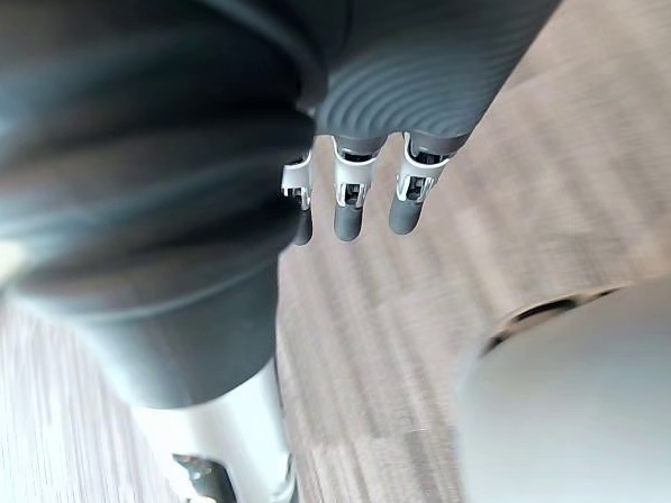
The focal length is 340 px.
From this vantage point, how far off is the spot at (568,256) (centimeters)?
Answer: 51.5 cm
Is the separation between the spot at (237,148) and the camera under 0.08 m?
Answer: yes
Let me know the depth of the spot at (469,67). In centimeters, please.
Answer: 7.2 cm
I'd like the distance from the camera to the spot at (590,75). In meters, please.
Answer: 0.505 m
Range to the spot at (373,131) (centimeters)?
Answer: 8.4 cm
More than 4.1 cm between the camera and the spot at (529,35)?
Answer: yes
